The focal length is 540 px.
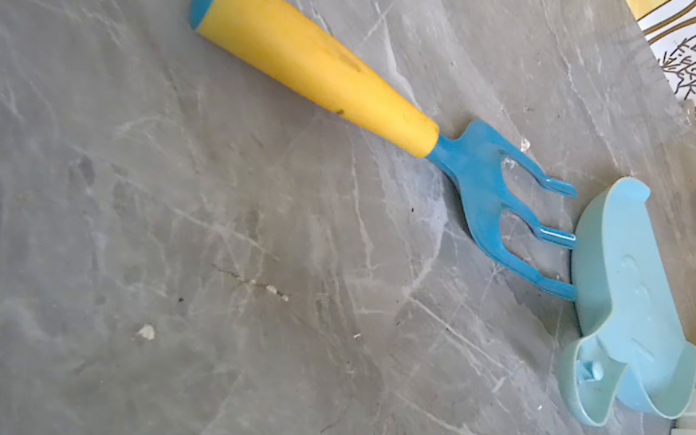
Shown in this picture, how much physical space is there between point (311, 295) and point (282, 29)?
0.09m

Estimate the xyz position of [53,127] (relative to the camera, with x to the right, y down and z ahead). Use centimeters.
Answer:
(-8.2, -2.3, 17.7)

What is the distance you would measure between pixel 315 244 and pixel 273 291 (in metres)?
0.03

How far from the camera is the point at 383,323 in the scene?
220mm

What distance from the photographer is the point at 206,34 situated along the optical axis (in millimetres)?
199

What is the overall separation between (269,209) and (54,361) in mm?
80

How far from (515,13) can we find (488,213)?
5.61 inches

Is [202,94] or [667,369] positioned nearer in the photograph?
[202,94]

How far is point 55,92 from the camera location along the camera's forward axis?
7.08 inches

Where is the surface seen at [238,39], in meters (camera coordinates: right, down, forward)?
(-0.034, -0.055, 0.199)

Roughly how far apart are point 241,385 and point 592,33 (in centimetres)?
34.9

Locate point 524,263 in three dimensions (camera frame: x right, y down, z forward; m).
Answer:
(0.092, 0.022, 0.265)

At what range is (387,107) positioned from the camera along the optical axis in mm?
224

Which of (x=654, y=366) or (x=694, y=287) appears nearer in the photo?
(x=654, y=366)

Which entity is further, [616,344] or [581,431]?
[616,344]

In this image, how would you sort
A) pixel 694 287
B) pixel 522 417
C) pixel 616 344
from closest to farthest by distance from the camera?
pixel 522 417, pixel 616 344, pixel 694 287

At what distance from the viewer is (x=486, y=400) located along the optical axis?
0.24 m

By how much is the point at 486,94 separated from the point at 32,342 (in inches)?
9.12

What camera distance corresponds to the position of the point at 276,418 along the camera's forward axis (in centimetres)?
18.7

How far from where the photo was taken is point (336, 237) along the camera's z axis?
219mm

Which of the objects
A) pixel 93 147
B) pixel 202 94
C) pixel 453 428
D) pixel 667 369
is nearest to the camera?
pixel 93 147

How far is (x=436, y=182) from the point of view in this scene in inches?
10.11

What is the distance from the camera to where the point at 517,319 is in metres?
0.27
